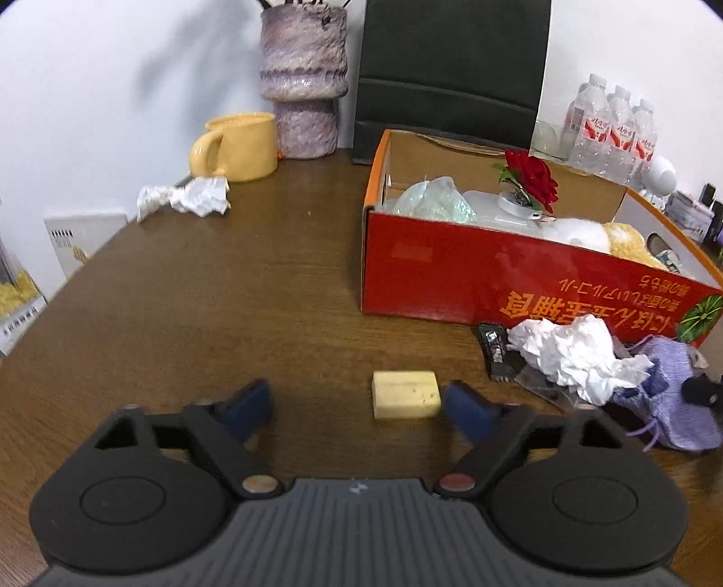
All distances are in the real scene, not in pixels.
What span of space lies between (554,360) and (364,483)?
124 mm

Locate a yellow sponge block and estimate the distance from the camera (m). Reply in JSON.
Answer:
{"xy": [406, 394], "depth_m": 0.150}

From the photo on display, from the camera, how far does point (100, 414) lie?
5.38 inches

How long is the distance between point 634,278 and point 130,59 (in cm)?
83.9

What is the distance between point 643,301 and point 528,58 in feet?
1.170

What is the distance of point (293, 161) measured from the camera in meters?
0.452

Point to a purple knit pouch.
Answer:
(673, 398)

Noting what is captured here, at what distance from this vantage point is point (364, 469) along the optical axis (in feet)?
0.437

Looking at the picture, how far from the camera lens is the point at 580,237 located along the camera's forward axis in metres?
0.218

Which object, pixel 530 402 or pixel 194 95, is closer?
pixel 530 402

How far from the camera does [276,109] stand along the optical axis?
1.386 feet

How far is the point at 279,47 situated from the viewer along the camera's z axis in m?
0.342

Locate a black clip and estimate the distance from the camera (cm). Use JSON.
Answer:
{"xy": [495, 352], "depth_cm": 18.2}

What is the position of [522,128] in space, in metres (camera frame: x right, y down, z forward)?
(0.226, -0.241, 0.383)

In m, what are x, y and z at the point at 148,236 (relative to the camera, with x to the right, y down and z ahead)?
(-0.206, -0.064, 0.280)

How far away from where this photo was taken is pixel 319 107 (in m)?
0.419

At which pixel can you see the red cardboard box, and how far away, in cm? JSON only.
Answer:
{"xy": [497, 289], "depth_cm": 18.1}

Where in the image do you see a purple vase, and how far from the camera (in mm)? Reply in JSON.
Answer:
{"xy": [305, 81], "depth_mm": 374}

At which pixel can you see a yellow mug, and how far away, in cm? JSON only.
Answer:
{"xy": [240, 147], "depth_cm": 35.5}

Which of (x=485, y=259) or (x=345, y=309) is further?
(x=345, y=309)

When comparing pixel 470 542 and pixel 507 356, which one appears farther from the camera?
pixel 507 356

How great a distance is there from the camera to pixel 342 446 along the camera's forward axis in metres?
0.142

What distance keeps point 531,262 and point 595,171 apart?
0.493m
